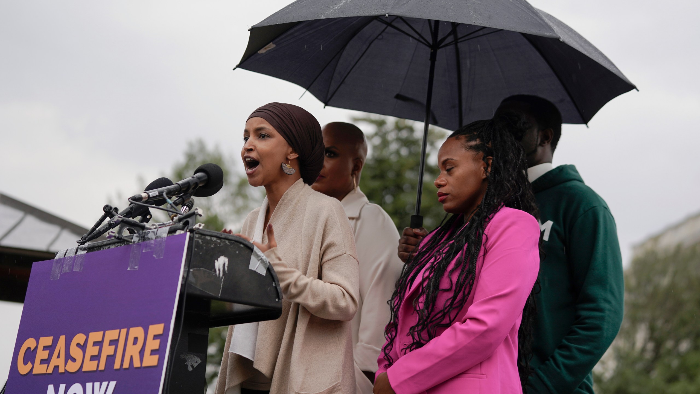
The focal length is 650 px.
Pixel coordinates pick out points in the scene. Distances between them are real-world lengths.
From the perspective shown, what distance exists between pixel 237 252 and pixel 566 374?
5.71ft

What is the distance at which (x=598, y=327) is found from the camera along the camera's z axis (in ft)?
10.1

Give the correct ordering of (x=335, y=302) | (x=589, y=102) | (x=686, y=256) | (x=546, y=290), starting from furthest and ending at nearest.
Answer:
(x=686, y=256), (x=589, y=102), (x=546, y=290), (x=335, y=302)

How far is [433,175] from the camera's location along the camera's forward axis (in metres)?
19.6

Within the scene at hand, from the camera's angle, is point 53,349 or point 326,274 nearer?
point 53,349

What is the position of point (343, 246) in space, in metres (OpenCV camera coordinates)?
(-0.03, 0.22, 2.92)

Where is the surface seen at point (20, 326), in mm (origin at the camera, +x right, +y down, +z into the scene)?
(-1258, 493, 2494)

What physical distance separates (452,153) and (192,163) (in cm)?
2666

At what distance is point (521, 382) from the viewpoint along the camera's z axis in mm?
2879

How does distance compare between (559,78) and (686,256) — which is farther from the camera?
(686,256)

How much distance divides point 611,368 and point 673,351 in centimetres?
263

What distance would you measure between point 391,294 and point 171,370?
162cm

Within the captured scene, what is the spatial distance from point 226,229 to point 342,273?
0.55 m

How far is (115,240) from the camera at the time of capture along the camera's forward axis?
7.38 feet

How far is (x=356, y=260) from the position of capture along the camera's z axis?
297cm

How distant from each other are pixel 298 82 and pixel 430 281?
6.93 feet

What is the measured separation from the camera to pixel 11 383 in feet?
7.94

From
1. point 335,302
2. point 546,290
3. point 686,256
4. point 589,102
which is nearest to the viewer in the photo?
point 335,302

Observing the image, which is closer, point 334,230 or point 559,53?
point 334,230

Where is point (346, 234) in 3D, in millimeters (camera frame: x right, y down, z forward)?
(-14, 174, 3004)

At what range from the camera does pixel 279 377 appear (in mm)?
2736

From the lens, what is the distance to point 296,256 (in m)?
2.90

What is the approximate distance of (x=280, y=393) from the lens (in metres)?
2.72
